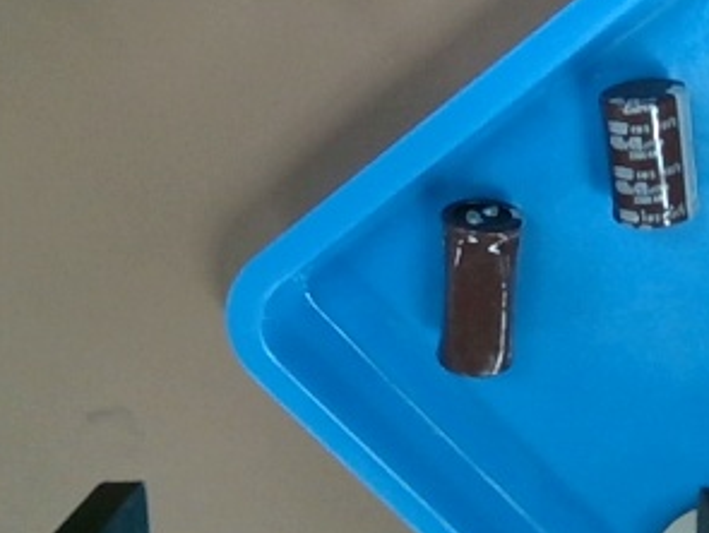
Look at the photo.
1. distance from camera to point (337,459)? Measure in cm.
Estimated at 40.9 centimeters.
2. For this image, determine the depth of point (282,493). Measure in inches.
Roughly 16.6 inches.
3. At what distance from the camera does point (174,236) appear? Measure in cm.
The camera is 37.3 centimeters from point (174,236).
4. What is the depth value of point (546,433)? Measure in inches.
Maybe 15.1 inches.
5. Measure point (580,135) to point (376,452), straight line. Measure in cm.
approx 14.7 centimeters
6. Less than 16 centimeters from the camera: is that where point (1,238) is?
No
